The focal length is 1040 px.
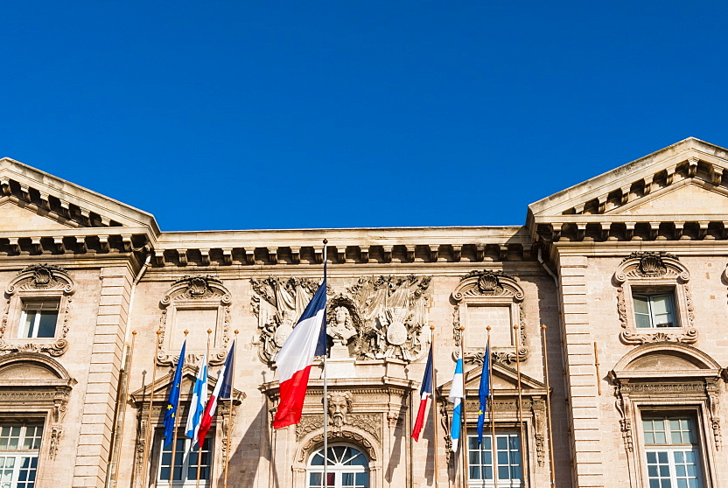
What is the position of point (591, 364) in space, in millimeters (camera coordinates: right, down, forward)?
(5452, 2891, 25053)

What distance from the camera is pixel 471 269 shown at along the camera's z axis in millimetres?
27367

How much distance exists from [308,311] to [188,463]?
4.93 metres

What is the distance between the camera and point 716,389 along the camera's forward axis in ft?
80.6

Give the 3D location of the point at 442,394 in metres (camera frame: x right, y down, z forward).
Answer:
(1.92, 3.70, 25.47)

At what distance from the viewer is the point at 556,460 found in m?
24.5

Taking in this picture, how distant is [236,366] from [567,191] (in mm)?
9555

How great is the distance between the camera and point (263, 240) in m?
27.5

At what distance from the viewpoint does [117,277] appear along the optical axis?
2683 centimetres

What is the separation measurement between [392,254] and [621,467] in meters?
7.93

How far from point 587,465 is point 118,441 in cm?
1116

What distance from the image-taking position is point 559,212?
87.2 ft

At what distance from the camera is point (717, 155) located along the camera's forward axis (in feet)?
89.2

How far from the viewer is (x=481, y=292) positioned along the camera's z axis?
2704 cm

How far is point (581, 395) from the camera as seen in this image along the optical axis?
2460 cm

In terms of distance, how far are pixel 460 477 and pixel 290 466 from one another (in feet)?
13.3

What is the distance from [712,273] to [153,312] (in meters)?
14.3

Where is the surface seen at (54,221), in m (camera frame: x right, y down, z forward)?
(-8.26, -0.60, 27.55)
